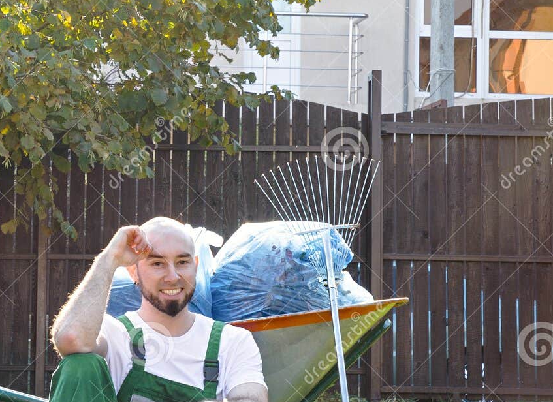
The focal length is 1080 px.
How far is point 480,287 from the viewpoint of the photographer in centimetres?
711

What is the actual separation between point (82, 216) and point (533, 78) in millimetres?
5999

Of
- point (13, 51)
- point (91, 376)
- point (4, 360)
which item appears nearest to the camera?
point (91, 376)

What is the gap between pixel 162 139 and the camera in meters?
6.96

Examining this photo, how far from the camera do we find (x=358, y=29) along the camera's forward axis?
10866 millimetres

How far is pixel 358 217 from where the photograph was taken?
22.3 ft

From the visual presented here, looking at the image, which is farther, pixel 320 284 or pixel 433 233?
pixel 433 233

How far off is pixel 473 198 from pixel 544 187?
474mm

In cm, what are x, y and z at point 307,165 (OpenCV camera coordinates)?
(20, -23, 694)

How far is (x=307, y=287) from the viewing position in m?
4.22

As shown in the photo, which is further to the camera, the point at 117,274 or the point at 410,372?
the point at 410,372

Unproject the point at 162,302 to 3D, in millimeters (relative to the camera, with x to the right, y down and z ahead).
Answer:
(-345, 306, 3239)

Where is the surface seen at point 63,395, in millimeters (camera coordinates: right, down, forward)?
(-590, 540, 2955)

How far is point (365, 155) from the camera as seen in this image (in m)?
7.16

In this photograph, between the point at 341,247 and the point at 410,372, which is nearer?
the point at 341,247

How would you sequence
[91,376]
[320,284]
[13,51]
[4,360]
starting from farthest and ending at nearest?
[4,360] > [13,51] > [320,284] > [91,376]

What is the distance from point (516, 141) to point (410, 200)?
803 millimetres

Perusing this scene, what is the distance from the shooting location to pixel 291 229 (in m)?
4.21

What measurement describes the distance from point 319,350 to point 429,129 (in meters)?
3.85

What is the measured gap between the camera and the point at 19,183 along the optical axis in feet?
20.7

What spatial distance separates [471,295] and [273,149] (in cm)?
161

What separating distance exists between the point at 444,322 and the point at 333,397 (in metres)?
1.42

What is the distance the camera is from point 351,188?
23.2 ft
